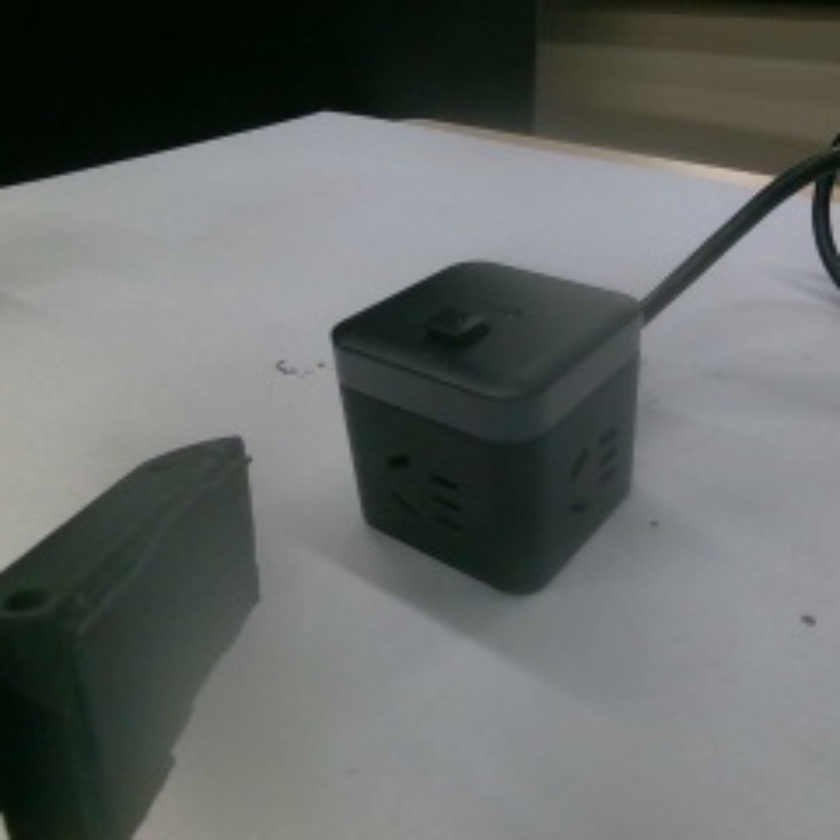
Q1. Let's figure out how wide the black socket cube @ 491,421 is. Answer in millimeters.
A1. 73 mm

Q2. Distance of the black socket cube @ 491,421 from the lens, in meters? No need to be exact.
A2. 0.16 m

